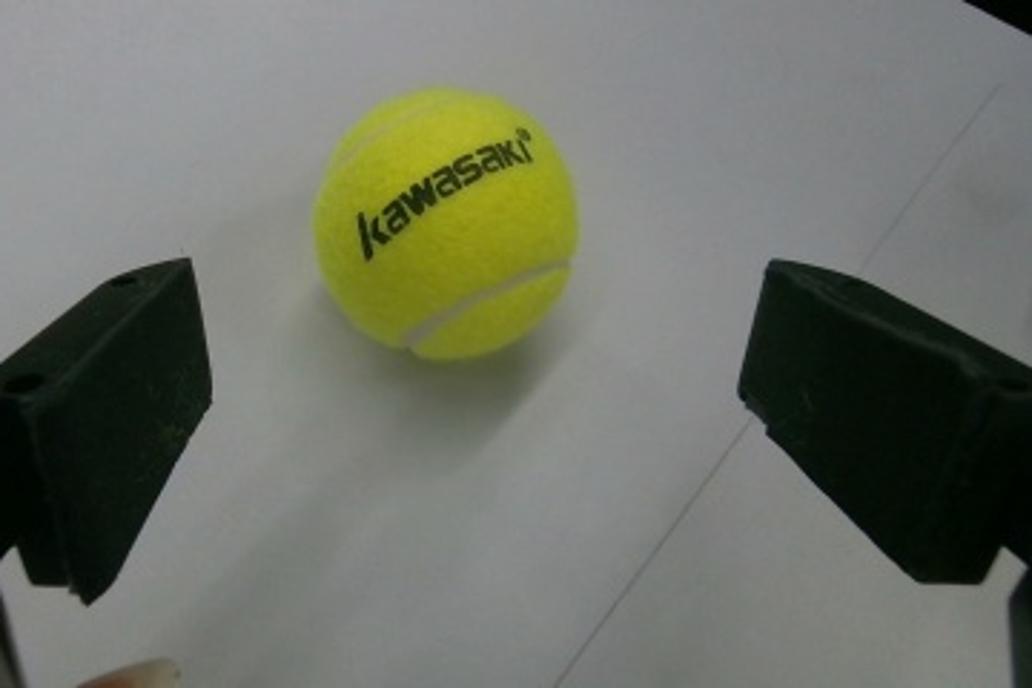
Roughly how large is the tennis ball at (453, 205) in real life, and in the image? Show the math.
Physical span: about 6.0 cm
Opposite edges: (406, 348), (489, 98)
Span in the image = sqrt((489 - 406)^2 + (348 - 98)^2) = 263 px
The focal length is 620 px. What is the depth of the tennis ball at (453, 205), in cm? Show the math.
Depth = focal length * physical span / span in the image = 620 * 6.0 / 263 = 14.1 cm
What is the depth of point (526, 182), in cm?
13.2
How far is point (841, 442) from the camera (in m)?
0.078
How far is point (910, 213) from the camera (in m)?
0.239
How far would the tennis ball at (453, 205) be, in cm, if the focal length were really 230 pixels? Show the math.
Depth = focal length * physical span / span in the image = 230 * 6.0 / 263 = 5.2 cm
